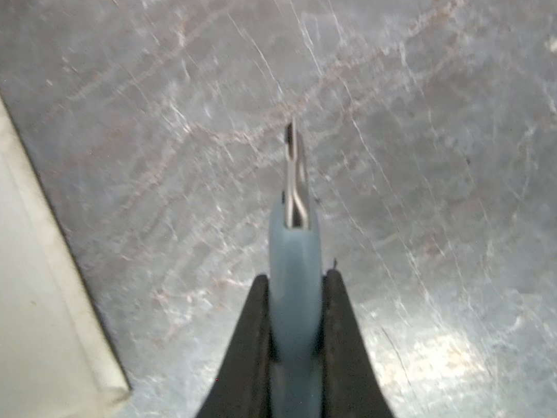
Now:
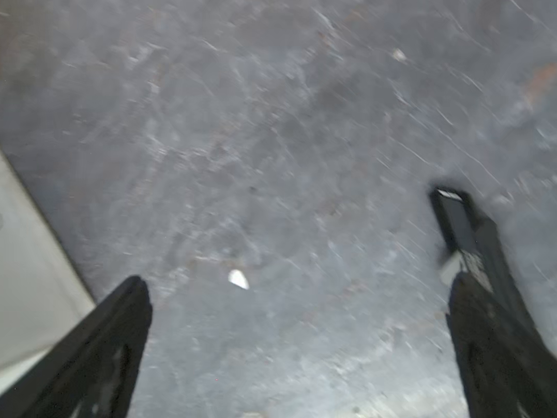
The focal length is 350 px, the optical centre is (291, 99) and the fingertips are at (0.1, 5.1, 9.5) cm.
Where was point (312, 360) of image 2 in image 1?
out of view
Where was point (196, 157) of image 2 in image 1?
[236, 144]
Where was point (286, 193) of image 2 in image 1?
[366, 214]
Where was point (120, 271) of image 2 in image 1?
[115, 281]
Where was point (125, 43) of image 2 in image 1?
out of view
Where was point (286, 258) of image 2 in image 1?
[358, 303]
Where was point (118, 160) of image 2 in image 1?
[122, 130]
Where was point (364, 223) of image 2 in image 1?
[479, 273]
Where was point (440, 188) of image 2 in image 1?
out of view
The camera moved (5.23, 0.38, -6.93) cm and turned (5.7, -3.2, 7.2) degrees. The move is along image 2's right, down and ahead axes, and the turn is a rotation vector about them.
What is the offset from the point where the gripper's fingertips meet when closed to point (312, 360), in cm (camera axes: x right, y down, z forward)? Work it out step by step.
Same point in image 1: out of view, so can't triangulate
Depth by eye ≈ 19.9 cm
Right of the camera ≈ 1.1 cm
Down from the camera ≈ 13.9 cm
From the fingertips = (right, down, depth) - fingertips = (1.1, 13.9, 19.9) - (0.1, 5.1, 9.5) = (1.0, 8.8, 10.4) cm
Between the fingers? no
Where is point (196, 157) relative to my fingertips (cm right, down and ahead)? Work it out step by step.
Same point in image 1: (236, 144)
Lens distortion: small
Corrected for the turn = (236, 144) rotated by (-5.7, 3.2, -7.2) degrees = (263, 185)
Parallax in x = 263 - 196 = 67 px
Pixels from centre = 263 - 291 = -28 px
Depth = (focal length * move right - pixels from centre * move ahead) / parallax = (350 * 5.23 - (-28) * (-6.93)) / 67 = (1830.5 - 194.04) / 67 = 1636.46 / 67 = 24.4 cm
Right of the camera ≈ -6.7 cm
Down from the camera ≈ 3.8 cm
From the fingertips = (right, down, depth) - fingertips = (-6.7, 3.8, 24.4) - (0.1, 5.1, 9.5) = (-6.8, -1.3, 14.9) cm
Between the fingers? no
